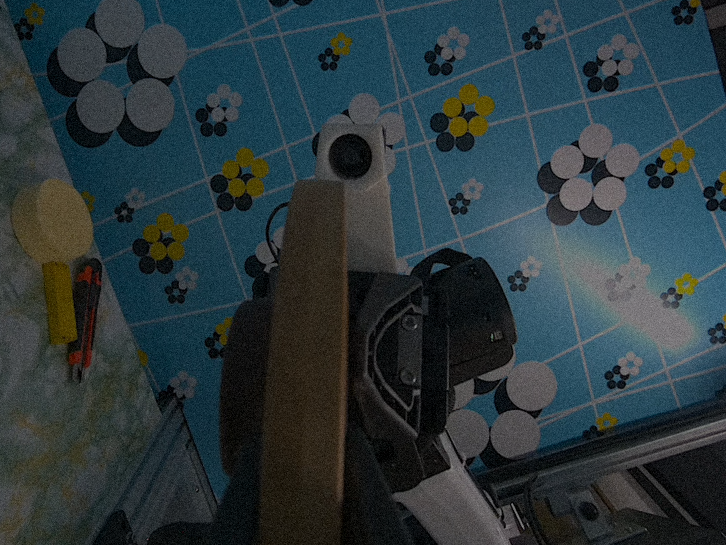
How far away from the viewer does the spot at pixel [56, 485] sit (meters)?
0.475
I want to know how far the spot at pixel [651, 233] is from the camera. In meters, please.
0.740
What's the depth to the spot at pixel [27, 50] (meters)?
0.603
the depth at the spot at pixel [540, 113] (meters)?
0.687
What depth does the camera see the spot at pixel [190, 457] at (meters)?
0.768
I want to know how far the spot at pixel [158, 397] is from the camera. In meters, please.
0.759
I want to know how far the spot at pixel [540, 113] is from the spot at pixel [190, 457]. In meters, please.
0.749
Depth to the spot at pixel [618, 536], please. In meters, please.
0.787
